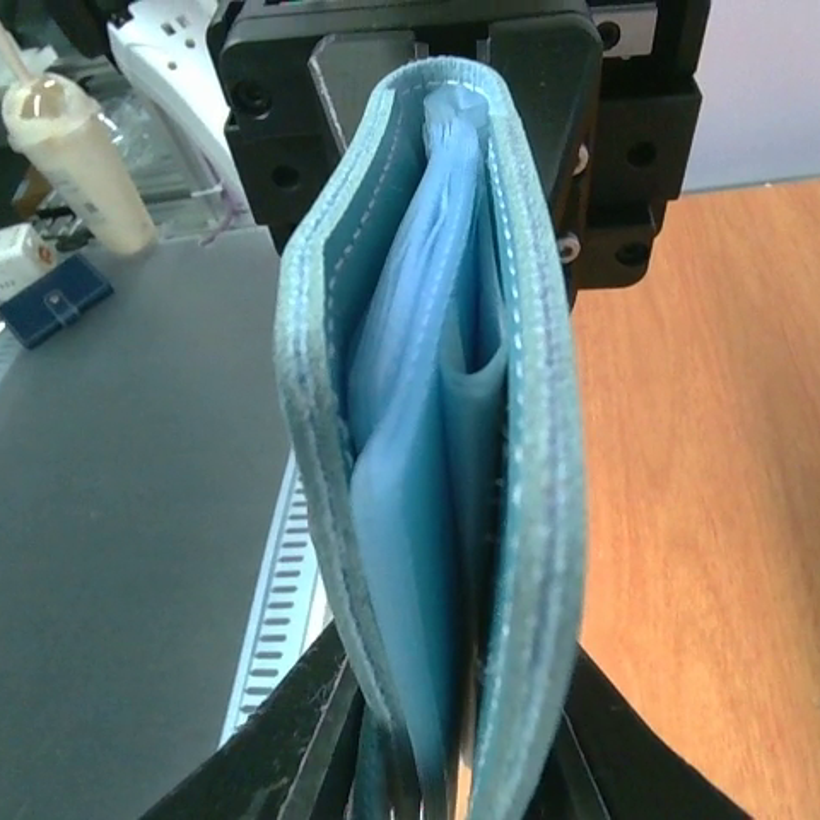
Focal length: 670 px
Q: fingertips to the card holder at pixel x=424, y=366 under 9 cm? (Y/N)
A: Y
